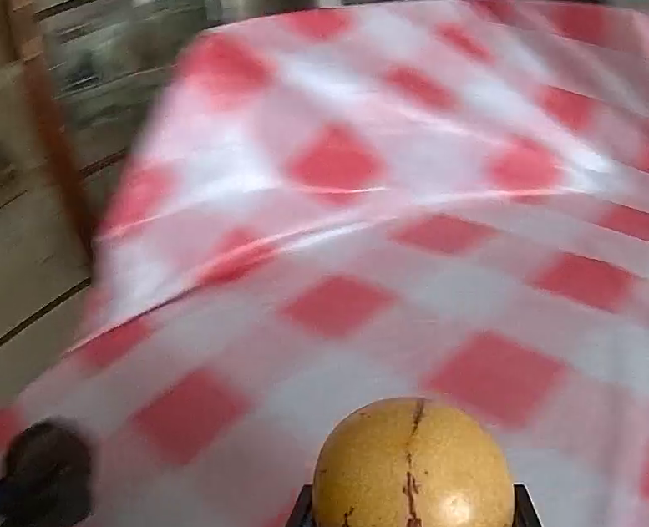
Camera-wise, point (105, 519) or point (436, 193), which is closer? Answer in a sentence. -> The nearer to the camera, of point (105, 519) and point (436, 193), is point (105, 519).
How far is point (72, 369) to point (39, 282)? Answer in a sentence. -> Measured in 3D, the distance from point (72, 369) to point (39, 282) is 233.1cm.
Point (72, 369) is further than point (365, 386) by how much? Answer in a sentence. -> The extra depth of point (72, 369) over point (365, 386) is 6.6cm.
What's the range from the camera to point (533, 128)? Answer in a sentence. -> The picture puts point (533, 128) at a depth of 41.9cm.
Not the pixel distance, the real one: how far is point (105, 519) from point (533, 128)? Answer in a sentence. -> Between point (105, 519) and point (533, 128), the distance is 42.9cm.
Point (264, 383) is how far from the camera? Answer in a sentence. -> From the viewpoint of this photo, point (264, 383) is 26.4cm away.
